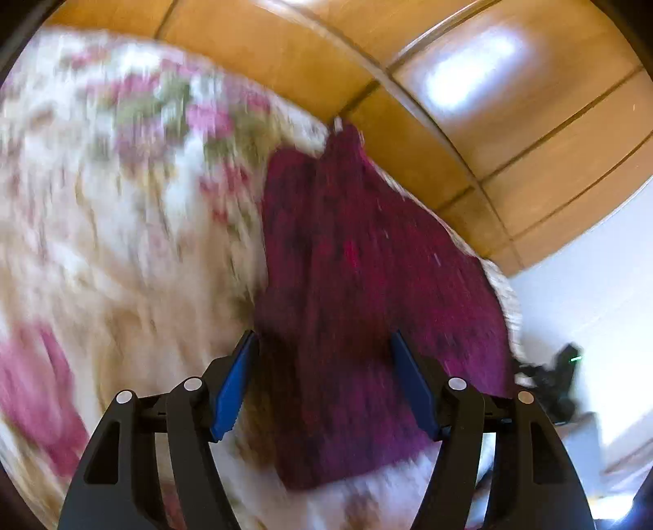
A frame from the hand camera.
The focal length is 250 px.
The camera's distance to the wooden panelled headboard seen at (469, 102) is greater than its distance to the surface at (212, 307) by 24.3 cm.
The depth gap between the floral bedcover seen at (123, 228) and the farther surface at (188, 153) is 5.3 cm.
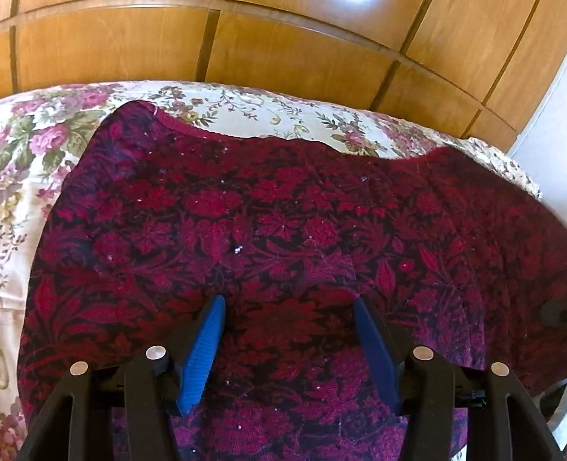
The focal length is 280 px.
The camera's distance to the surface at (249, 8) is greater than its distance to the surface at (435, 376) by 29.9 cm.
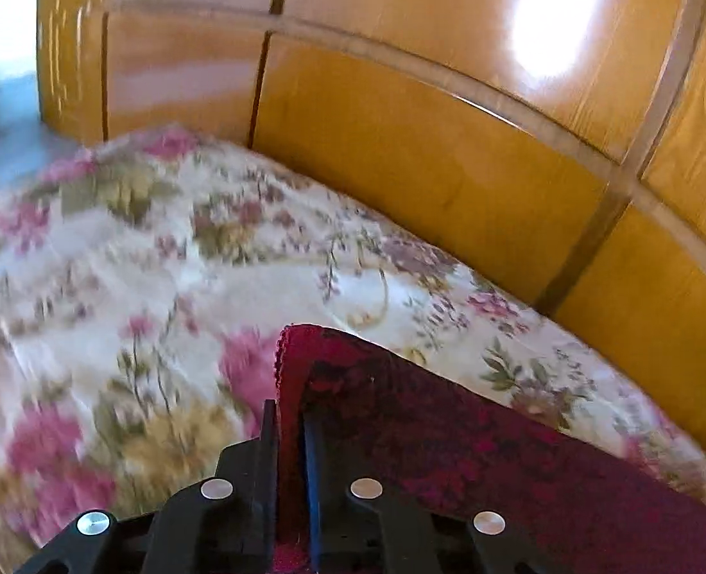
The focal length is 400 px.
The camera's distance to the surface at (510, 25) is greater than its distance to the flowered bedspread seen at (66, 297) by 10.3 cm.
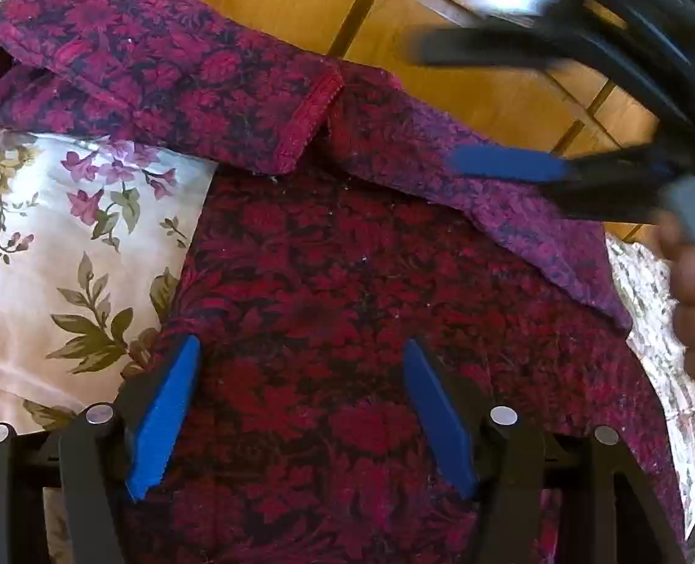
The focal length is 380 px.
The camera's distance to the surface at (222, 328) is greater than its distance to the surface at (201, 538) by 4.2 cm.
